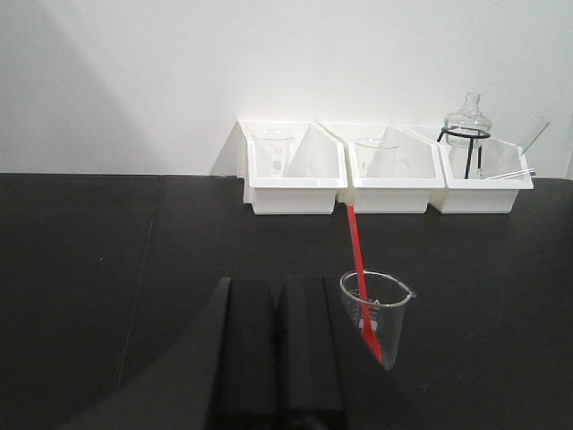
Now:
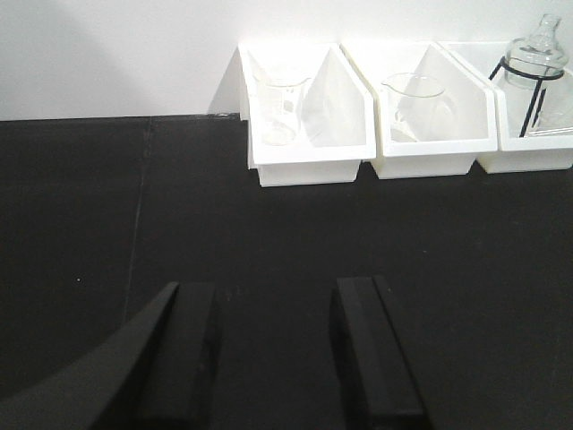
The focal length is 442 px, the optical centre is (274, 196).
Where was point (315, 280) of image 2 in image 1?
[300, 265]
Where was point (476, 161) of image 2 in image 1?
[431, 204]
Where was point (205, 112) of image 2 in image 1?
[207, 174]
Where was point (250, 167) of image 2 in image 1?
[245, 201]
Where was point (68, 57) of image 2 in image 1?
[101, 123]
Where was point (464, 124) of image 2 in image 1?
[417, 171]
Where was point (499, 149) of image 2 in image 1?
[446, 186]
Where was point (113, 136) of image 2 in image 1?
[130, 184]
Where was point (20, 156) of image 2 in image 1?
[51, 192]
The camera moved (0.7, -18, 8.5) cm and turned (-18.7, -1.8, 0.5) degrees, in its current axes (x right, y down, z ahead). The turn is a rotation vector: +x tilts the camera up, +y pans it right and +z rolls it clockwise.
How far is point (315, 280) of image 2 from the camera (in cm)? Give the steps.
Same point in image 1: (300, 265)
Lens distortion: small
Corrected for the turn = (300, 265) rotated by (18.7, 1.8, -0.5) degrees = (314, 119)
Shift in y = 119 - 280 = -161 px
Pixels from centre = 119 - 196 = -77 px
Depth = (focal length * move down - pixels from centre * move ahead) / shift = (442 * (-18) - (-77) * 8.5) / (-161) = (-7956 - (-654.5)) / (-161) = -7301.5 / (-161) = 45.4 cm
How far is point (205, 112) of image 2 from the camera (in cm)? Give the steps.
Same point in image 1: (207, 174)
Lens distortion: small
Corrected for the turn = (207, 174) rotated by (18.7, 1.8, -0.5) degrees = (216, 22)
Shift in y = 22 - 112 = -90 px
Pixels from centre = 22 - 196 = -174 px
Depth = (focal length * move down - pixels from centre * move ahead) / shift = (442 * (-18) - (-174) * 8.5) / (-90) = (-7956 - (-1479)) / (-90) = -6477 / (-90) = 72.0 cm
